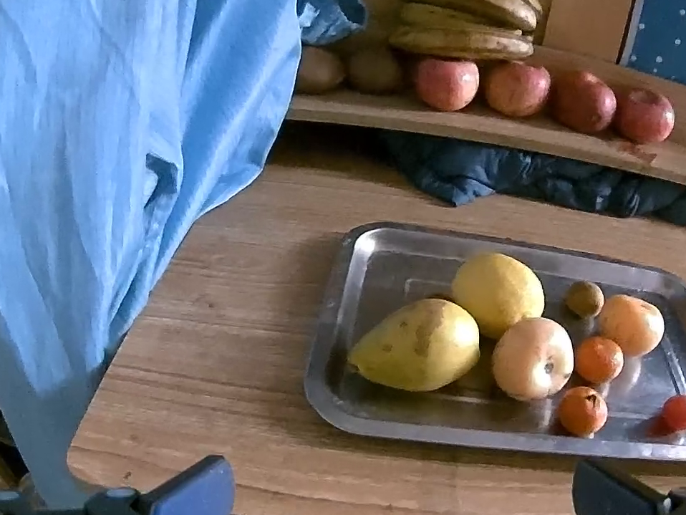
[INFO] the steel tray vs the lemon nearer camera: lemon
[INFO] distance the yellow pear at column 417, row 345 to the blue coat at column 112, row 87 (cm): 23.6
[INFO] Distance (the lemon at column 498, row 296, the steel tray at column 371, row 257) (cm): 12.4
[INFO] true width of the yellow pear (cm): 6.9
